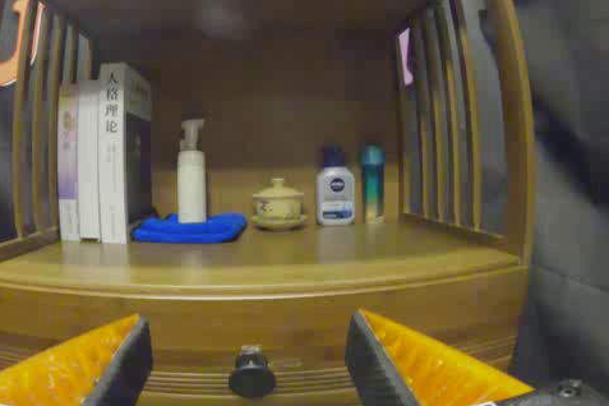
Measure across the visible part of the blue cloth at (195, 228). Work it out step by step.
Real span ≈ 14.3 cm
Opposite edges: (135, 228), (243, 228)
Span in pixels = 243 − 135 = 108 px
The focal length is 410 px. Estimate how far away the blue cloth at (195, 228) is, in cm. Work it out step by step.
Distance from the camera = focal length × real span / span in pixels = 410 × 14.3 / 108 = 54.3 cm
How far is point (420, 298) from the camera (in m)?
0.313
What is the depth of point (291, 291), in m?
0.325
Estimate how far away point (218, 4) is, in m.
0.541
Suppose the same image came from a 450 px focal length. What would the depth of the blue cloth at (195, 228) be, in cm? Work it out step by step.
Distance from the camera = focal length × real span / span in pixels = 450 × 14.3 / 108 = 59.6 cm
